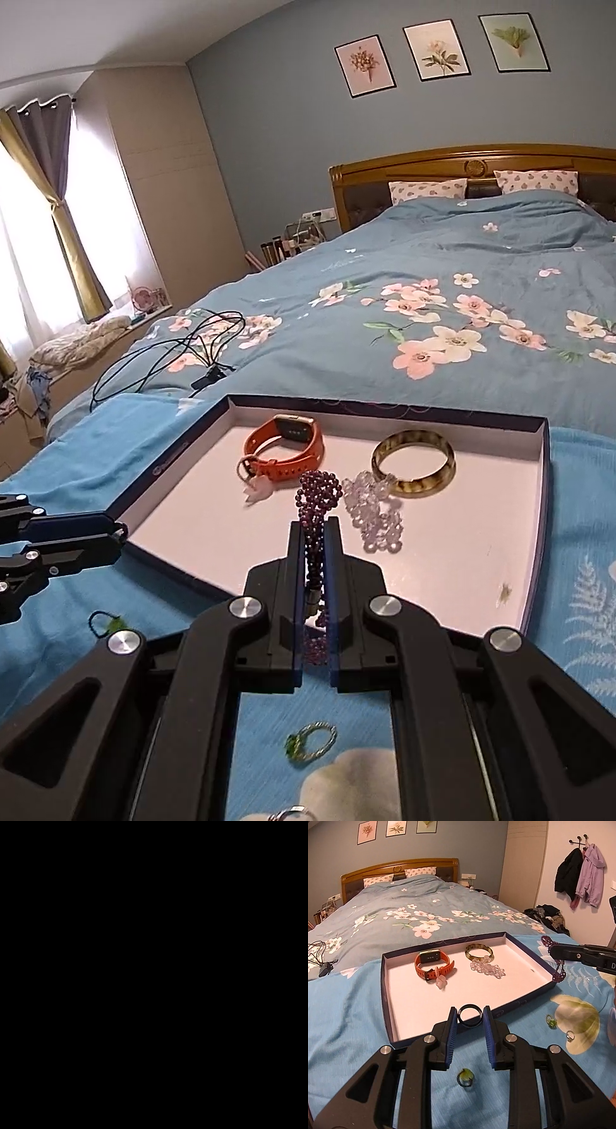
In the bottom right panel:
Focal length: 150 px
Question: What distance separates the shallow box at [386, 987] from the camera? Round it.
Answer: The camera is 21 cm from the shallow box at [386, 987].

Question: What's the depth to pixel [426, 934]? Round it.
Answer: I'd say 49 cm.

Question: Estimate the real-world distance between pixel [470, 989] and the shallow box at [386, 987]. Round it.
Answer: Just about 14 cm.

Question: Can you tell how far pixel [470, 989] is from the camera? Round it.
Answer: 24 cm.

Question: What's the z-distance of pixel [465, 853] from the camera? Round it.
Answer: The depth is 169 cm.

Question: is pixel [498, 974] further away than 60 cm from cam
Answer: nope

